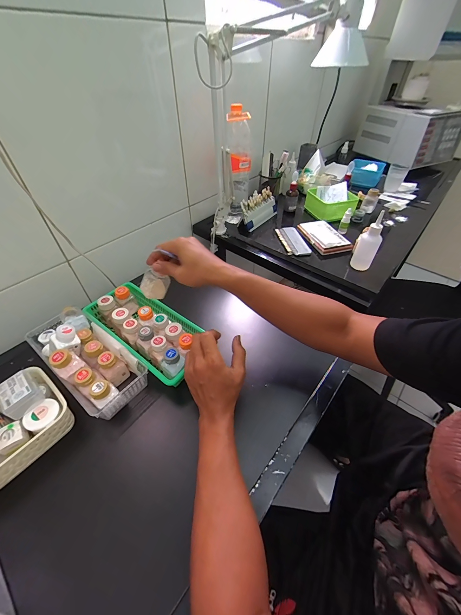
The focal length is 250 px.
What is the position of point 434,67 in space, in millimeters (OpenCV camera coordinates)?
(954, -1120, 1153)

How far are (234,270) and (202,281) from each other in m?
0.060

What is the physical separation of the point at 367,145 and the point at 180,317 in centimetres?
151.7

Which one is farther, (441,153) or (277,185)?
(441,153)

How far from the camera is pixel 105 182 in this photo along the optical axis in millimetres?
1075

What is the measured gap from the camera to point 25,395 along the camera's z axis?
40.0 centimetres

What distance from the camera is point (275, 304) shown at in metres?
0.432

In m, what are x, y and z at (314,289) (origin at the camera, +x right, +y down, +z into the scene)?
(0.223, -0.048, 0.658)

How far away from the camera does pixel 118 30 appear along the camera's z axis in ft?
2.122

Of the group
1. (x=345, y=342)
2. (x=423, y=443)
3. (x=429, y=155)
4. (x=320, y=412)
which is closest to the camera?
(x=345, y=342)

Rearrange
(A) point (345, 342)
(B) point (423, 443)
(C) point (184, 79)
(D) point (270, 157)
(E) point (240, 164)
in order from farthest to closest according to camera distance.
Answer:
(D) point (270, 157) → (E) point (240, 164) → (C) point (184, 79) → (B) point (423, 443) → (A) point (345, 342)

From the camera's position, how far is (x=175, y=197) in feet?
3.314

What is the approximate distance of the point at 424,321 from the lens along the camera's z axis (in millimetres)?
331

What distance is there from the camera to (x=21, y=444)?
387 mm

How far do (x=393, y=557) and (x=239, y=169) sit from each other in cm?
86.5

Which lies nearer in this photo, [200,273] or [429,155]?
[200,273]

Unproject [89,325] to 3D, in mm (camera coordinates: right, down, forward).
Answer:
(-300, 39, 526)

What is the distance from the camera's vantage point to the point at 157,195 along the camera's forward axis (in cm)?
106.5

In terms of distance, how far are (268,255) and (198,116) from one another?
0.395 meters

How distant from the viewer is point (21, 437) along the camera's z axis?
0.387m

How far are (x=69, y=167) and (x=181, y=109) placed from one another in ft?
2.226

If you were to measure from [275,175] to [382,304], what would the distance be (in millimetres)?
684

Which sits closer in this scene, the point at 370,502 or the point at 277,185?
the point at 370,502
